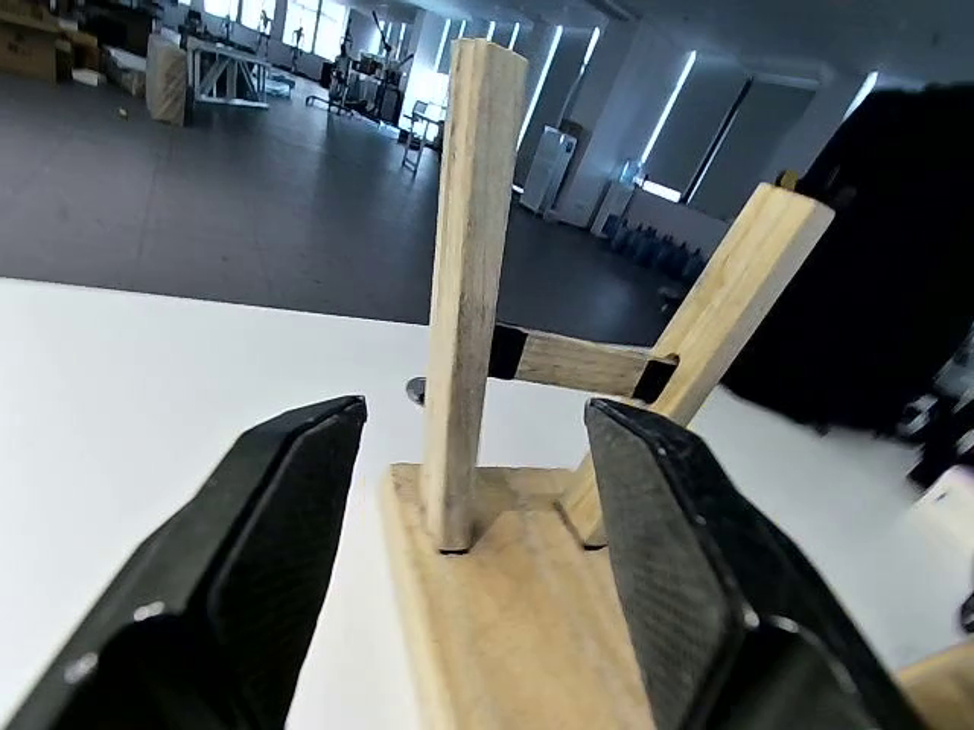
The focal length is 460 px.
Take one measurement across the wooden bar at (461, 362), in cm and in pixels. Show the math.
Real size ≈ 19.9 cm
Edges: (444, 549), (491, 43)
Size in the image = √((491 − 444)² + (549 − 43)²) = 508 px
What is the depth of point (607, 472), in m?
0.087
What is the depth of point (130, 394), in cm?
27.7
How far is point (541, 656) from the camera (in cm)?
19.4
